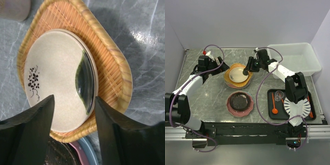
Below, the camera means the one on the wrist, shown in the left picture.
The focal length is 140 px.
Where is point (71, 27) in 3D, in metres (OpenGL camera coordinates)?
(-0.015, 0.078, -0.188)

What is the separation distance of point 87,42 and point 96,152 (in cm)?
22.1

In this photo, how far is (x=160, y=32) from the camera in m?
0.181

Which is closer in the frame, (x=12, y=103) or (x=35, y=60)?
(x=35, y=60)

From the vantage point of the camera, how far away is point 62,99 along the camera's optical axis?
21.5 centimetres

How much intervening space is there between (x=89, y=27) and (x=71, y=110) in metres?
0.119

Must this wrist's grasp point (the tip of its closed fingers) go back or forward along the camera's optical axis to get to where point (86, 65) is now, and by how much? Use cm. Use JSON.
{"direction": "forward", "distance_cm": 2.1}

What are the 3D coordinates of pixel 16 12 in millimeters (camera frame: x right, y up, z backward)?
(-149, 158, -297)

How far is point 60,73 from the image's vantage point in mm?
211

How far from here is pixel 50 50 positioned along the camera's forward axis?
21.7 centimetres

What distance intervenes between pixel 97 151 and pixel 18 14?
34.9cm

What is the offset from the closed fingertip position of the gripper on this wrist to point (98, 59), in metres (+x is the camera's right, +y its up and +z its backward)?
(0.029, 0.046, -0.022)

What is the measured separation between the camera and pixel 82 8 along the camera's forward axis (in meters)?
0.161

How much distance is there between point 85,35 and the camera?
0.573ft

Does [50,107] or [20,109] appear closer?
[50,107]

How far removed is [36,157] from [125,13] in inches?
8.33

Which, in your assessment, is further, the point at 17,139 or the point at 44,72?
the point at 44,72

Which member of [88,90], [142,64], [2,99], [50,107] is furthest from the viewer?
[2,99]

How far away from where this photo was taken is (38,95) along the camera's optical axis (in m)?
0.246

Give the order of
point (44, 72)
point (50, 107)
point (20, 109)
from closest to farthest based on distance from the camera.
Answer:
point (50, 107), point (44, 72), point (20, 109)

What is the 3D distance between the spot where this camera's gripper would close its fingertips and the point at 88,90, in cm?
2.9

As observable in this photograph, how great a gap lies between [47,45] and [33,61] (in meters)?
0.045

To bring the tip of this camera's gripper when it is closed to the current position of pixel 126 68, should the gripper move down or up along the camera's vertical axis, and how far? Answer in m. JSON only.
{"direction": "up", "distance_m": 0.033}

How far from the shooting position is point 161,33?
0.592 ft

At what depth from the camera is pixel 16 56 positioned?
39.3cm

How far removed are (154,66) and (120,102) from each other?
8.5cm

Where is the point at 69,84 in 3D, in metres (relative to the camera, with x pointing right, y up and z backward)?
(-0.020, -0.003, -0.203)
